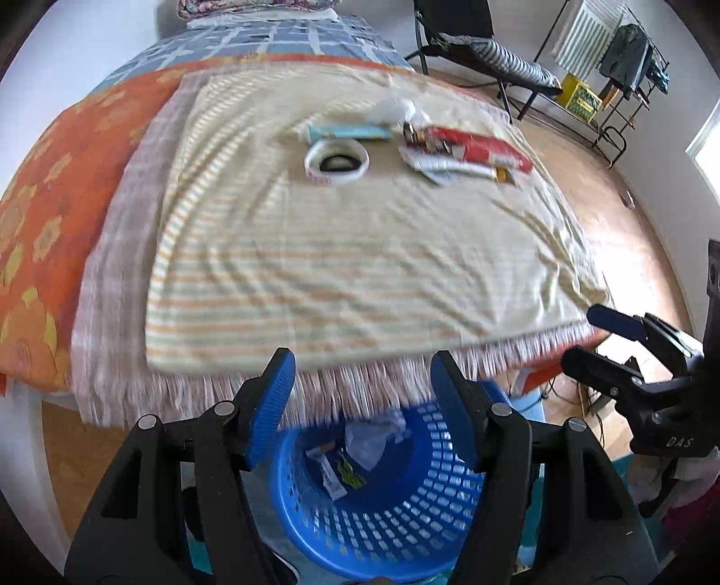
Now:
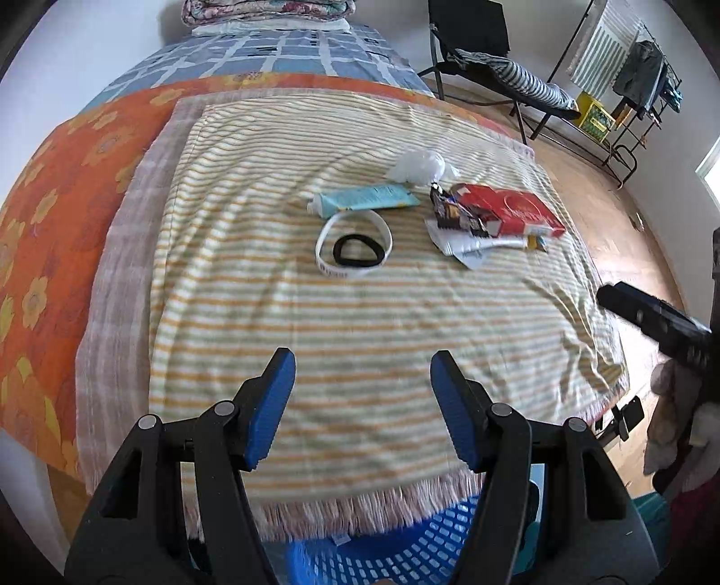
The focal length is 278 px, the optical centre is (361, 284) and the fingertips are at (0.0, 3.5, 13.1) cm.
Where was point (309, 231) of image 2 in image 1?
[299, 154]
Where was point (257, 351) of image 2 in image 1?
[252, 232]
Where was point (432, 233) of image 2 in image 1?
[403, 154]
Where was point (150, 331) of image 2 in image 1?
[160, 226]
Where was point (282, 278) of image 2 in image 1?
[276, 183]
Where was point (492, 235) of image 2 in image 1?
[457, 157]
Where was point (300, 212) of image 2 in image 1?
[292, 142]
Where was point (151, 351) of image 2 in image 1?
[159, 239]
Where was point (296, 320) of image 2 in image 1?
[287, 211]
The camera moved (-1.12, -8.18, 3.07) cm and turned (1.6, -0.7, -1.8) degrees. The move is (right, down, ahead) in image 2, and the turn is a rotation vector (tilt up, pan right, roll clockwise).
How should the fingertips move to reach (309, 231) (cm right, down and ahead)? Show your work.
Match in image 1: (299, 154)
Lens distortion: too large to triangulate
Estimated depth ≈ 22.8 cm
Right of the camera = (x − centre x) × depth ÷ focal length = (309 − 361) × 22.8 ÷ 278 = -4.3 cm
Down from the camera = (y − centre y) × depth ÷ focal length = (231 − 284) × 22.8 ÷ 278 = -4.3 cm
From the fingertips = (right, down, depth) − fingertips = (-4.3, -4.3, 22.8) − (0.0, 3.5, 13.1) = (-4.3, -7.8, 9.7) cm
Between the fingers? no
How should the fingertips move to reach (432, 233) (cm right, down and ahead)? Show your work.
Match in image 1: (403, 154)
Lens distortion: too large to triangulate
Estimated depth ≈ 24.2 cm
Right of the camera ≈ 6.5 cm
Down from the camera ≈ -4.6 cm
From the fingertips = (right, down, depth) − fingertips = (6.5, -4.6, 24.2) − (0.0, 3.5, 13.1) = (6.5, -8.1, 11.1) cm
Between the fingers? no
